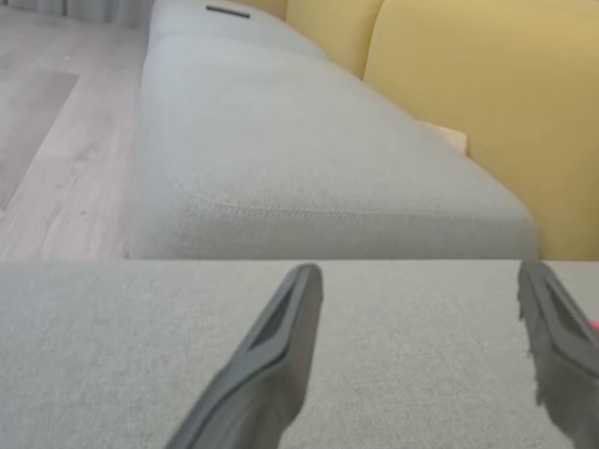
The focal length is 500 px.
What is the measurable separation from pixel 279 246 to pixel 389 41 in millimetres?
1073

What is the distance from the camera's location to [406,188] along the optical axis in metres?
0.683

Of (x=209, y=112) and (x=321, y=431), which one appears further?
(x=209, y=112)

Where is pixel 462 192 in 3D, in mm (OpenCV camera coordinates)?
(241, -49, 715)

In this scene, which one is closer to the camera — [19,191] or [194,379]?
[194,379]

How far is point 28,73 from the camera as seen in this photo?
209.8 cm

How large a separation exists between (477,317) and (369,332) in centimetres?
9.3

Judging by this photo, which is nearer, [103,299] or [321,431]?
[321,431]

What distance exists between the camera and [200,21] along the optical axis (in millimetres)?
1675

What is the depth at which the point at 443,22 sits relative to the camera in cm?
116.0

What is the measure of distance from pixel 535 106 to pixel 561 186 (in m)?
0.167

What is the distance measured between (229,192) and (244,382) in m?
0.537

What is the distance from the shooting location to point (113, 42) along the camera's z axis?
291.5cm

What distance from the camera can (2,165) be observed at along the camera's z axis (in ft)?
4.432

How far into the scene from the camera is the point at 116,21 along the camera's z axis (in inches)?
134.53

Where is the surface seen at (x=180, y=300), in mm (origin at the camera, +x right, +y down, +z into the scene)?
(-76, 50, 351)

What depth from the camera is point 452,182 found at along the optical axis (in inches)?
28.81

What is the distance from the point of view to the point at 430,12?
1.229m

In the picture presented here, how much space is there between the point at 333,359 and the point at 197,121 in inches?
21.84

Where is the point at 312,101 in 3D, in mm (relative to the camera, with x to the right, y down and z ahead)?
(27, -231, 958)

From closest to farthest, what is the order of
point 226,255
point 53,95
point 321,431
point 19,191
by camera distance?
point 321,431, point 226,255, point 19,191, point 53,95

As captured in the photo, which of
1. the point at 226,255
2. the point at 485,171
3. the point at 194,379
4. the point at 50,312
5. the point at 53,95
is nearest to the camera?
the point at 194,379

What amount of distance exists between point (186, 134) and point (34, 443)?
1.810 feet
